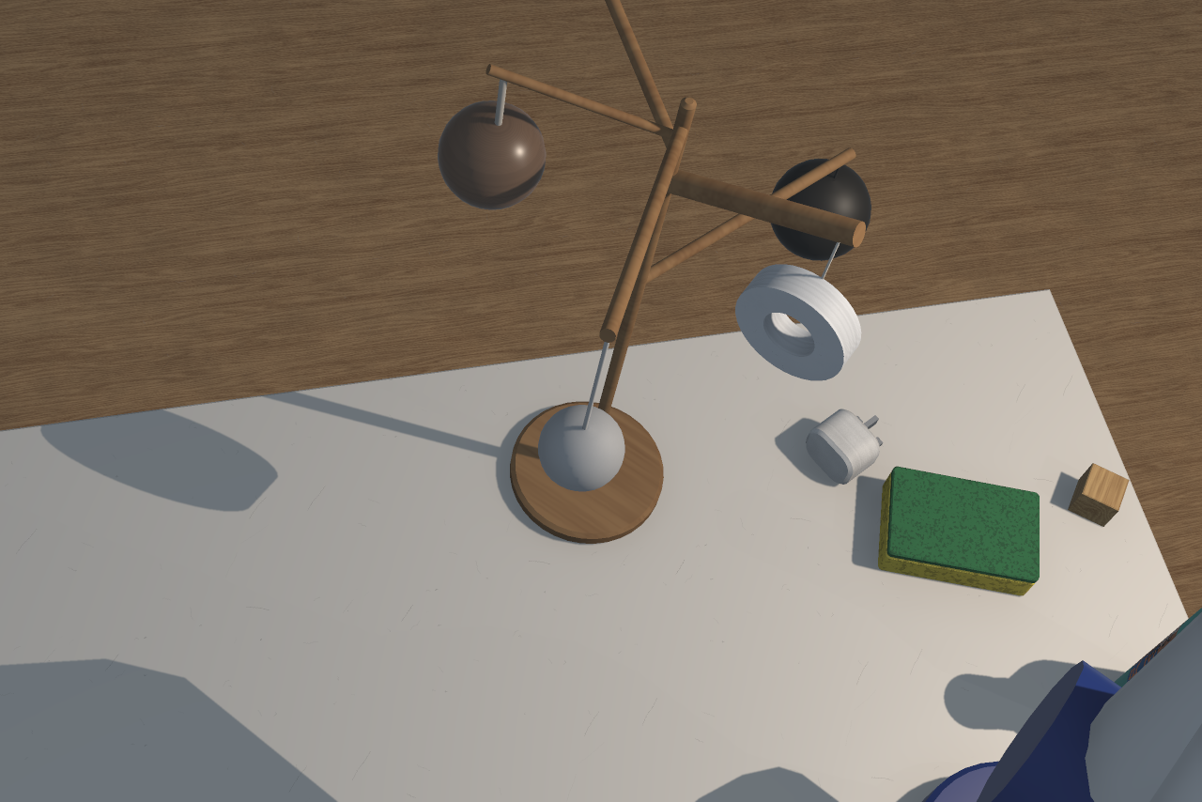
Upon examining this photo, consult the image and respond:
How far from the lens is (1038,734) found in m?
0.91

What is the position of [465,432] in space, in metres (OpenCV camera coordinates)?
(-0.099, 0.023, 1.197)

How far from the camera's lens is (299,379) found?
7.249 feet

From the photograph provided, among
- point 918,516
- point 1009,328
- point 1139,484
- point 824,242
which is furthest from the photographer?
point 1139,484

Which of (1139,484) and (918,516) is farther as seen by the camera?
(1139,484)

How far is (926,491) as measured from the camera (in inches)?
46.80

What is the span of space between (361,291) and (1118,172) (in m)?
1.20

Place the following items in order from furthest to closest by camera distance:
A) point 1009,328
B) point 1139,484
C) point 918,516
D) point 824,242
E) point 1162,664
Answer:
point 1139,484, point 1009,328, point 918,516, point 824,242, point 1162,664

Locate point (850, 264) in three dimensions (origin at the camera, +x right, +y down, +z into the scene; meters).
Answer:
(0.368, -0.202, 2.425)

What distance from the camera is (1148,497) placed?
2.30 m

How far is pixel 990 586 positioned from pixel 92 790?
628 millimetres

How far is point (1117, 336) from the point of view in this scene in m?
2.42

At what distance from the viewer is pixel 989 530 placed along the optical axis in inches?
46.46

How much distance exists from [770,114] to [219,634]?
165.1cm

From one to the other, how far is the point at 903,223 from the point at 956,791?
151.0 centimetres

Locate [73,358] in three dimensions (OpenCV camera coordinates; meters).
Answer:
(-0.699, -0.057, 2.181)

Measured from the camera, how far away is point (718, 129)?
251.8cm

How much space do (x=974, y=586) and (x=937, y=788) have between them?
16.9cm

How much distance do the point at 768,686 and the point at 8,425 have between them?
4.374ft

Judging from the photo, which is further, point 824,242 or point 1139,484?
point 1139,484

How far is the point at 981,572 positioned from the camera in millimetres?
1166

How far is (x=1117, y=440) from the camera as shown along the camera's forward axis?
91.95 inches
